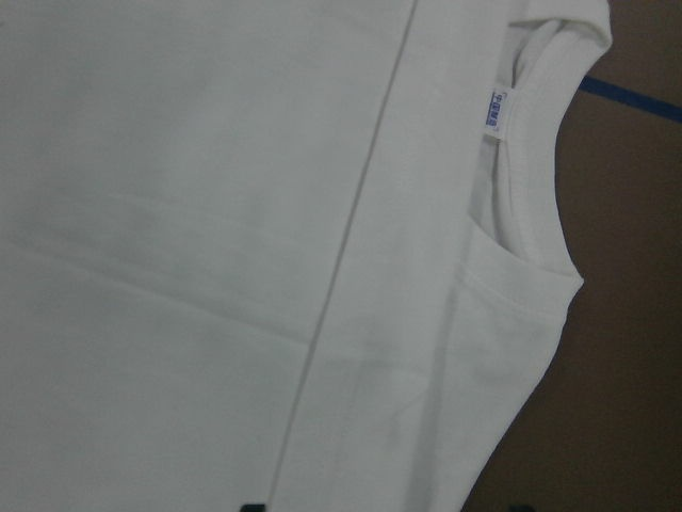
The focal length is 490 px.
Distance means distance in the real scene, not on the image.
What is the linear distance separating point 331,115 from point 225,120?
0.050 meters

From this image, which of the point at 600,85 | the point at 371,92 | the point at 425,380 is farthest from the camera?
the point at 600,85

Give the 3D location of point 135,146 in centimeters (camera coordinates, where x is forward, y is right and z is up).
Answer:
(21.7, -9.1, 4.7)

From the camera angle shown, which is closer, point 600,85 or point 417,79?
point 417,79

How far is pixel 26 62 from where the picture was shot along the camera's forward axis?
214 mm

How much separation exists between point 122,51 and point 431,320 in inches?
7.37

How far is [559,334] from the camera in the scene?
0.783 ft

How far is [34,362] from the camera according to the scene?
0.192 m

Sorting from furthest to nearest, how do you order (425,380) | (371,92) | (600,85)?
(600,85) > (371,92) > (425,380)

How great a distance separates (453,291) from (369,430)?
0.242 feet

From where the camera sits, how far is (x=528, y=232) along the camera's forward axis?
246mm

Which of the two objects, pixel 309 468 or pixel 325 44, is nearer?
pixel 309 468

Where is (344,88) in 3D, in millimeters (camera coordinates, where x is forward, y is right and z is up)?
(243, 1, 82)

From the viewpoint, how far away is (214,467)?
7.77 inches

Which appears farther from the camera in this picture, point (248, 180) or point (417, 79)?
point (417, 79)

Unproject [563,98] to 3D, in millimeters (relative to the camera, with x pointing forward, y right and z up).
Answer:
(266, 119, 84)

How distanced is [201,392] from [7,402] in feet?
0.235

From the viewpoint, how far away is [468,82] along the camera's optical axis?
0.845 ft

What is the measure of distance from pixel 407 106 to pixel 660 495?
0.226 metres

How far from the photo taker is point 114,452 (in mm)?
191

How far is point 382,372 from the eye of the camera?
21.8cm

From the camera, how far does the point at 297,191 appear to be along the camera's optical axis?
0.227 meters
